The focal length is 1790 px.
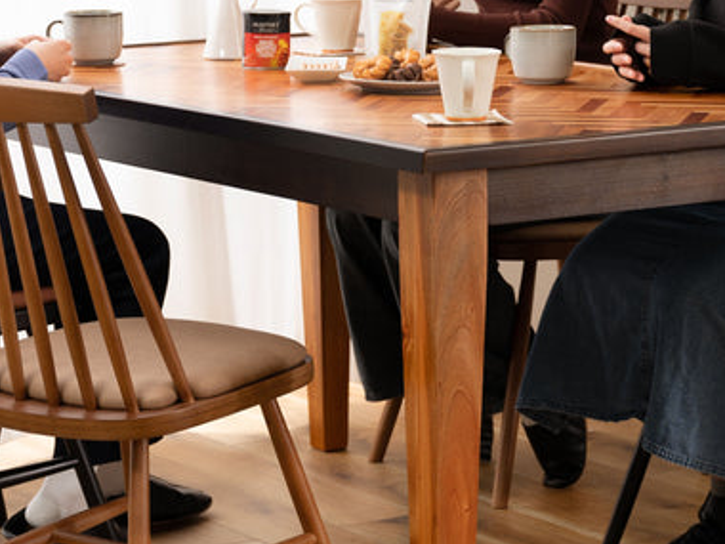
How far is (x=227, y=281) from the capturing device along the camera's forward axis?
3.99 meters

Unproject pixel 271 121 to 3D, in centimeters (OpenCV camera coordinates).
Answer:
(-11, -19, 222)

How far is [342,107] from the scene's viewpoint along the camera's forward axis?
2.39 m

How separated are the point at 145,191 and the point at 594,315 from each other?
1.45 m

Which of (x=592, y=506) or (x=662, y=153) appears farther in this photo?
(x=592, y=506)

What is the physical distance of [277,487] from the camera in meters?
3.17

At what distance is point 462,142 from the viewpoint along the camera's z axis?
6.67ft

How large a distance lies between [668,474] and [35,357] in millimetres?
1457

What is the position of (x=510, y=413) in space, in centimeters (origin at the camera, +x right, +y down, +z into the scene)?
(25, 24, 301)

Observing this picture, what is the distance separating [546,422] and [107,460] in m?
0.83

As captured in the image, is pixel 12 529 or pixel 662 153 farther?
pixel 12 529

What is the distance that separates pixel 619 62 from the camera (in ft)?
8.33

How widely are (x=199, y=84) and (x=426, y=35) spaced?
16.0 inches

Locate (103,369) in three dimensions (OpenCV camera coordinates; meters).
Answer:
(-0.32, 0.12, 2.18)

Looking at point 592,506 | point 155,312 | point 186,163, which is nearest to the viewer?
point 155,312

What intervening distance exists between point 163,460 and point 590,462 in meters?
0.80

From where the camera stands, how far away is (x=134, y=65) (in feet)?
9.83

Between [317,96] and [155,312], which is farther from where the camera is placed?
[317,96]

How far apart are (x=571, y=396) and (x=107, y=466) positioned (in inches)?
28.8

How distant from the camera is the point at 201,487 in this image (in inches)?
124

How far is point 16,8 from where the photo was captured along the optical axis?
11.9 feet

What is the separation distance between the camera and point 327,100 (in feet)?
8.16

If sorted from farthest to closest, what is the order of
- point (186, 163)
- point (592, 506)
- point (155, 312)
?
point (592, 506)
point (186, 163)
point (155, 312)
